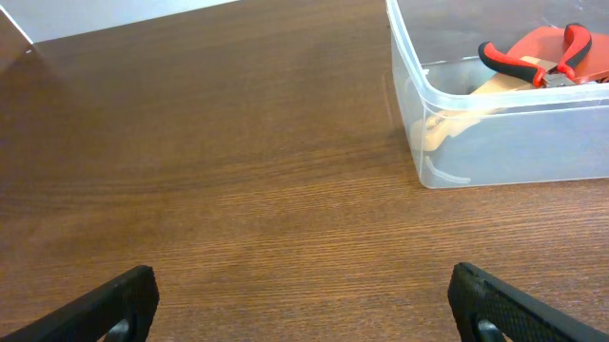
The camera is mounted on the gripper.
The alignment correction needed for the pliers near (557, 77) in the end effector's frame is 18.8 centimeters to the right and 3.5 centimeters up.
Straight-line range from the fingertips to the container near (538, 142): 17.5 centimeters.
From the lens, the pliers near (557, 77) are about 22.8 centimeters away.
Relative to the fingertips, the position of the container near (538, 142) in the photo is higher.
